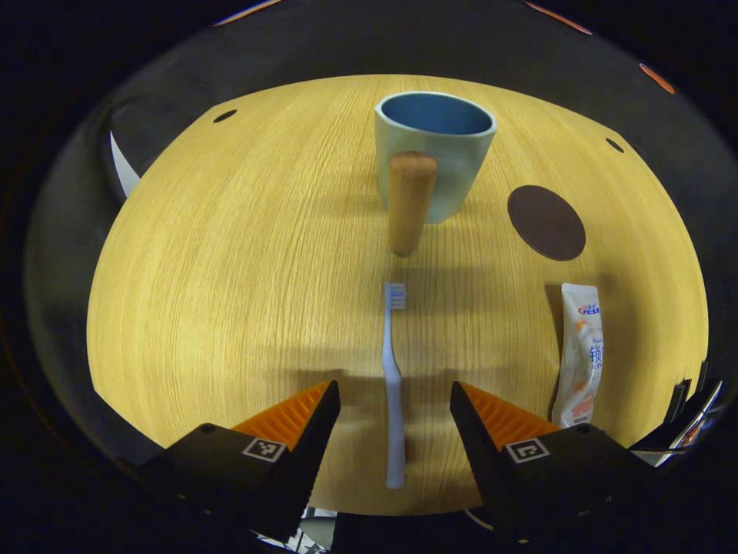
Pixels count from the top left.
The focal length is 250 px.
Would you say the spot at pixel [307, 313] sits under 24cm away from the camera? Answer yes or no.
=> Yes.
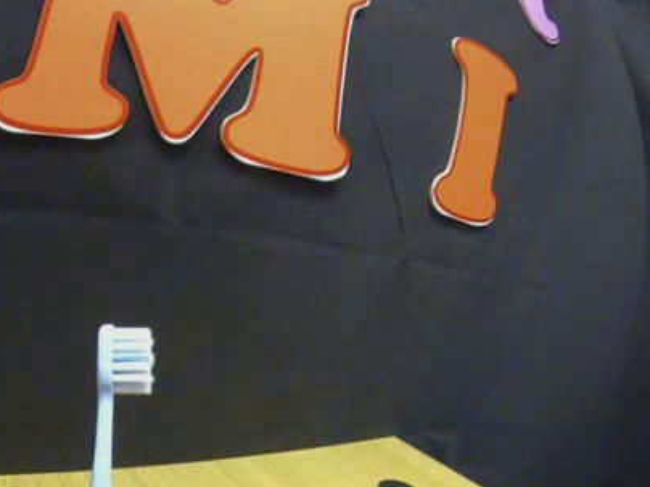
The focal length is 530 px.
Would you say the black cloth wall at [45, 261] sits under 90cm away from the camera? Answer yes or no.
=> Yes.
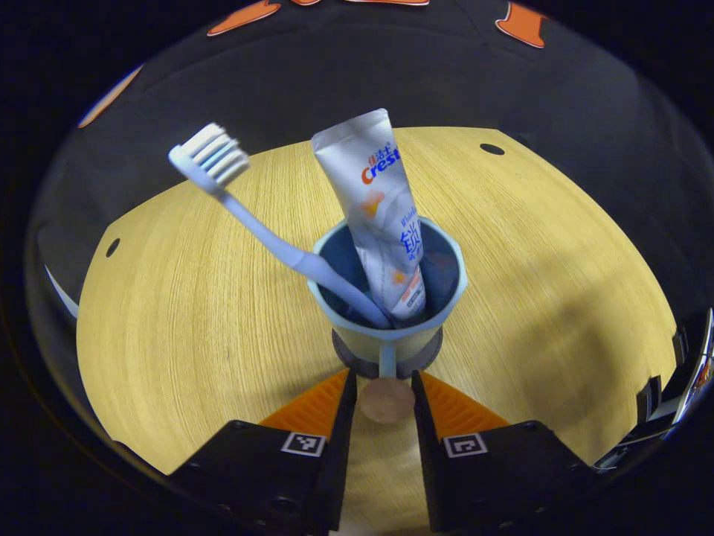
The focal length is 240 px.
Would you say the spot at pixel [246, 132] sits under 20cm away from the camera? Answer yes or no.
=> No.
